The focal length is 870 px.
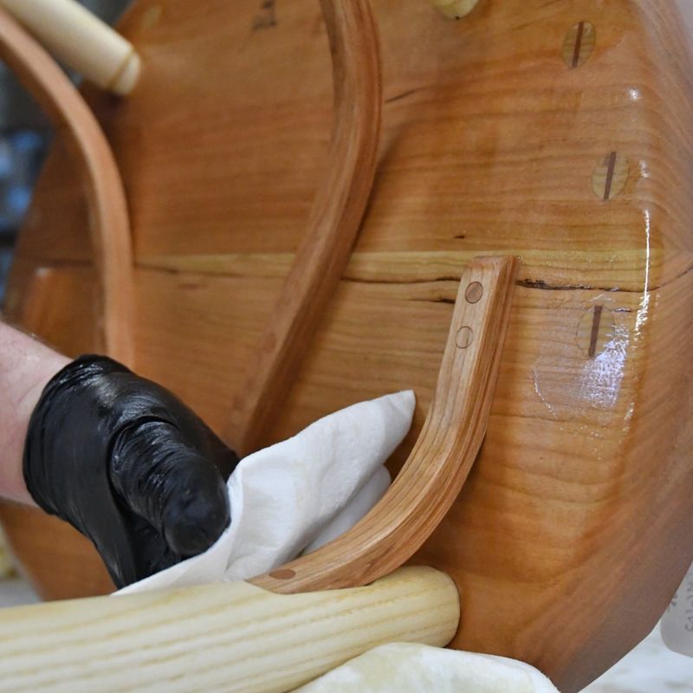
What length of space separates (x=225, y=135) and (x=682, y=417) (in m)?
0.43

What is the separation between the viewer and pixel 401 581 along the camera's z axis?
44 centimetres

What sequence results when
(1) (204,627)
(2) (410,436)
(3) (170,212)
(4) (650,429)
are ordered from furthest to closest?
(3) (170,212), (2) (410,436), (4) (650,429), (1) (204,627)

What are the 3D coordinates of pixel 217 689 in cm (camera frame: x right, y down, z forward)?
(-5, 13, 34)

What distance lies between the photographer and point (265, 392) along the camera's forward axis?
0.58 m

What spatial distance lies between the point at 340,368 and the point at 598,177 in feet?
0.66

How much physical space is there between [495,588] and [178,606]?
7.3 inches

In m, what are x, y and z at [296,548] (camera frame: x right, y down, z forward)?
(-0.03, 0.11, 0.47)

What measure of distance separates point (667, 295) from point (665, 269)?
0.04 ft

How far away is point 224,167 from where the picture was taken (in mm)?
696

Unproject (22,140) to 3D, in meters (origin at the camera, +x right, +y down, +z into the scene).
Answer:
(-0.41, -0.26, 1.10)

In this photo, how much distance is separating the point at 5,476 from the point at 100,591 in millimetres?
258

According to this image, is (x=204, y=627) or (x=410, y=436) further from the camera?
(x=410, y=436)

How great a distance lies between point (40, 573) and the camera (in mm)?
763

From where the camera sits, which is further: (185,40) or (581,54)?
(185,40)

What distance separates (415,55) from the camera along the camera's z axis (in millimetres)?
569

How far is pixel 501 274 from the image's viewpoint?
18.3 inches

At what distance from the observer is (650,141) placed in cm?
44

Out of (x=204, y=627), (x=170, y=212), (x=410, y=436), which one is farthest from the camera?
(x=170, y=212)

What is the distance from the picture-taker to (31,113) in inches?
43.1

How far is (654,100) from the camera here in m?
0.44

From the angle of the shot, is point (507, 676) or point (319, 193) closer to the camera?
point (507, 676)

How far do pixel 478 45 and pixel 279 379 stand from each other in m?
0.24
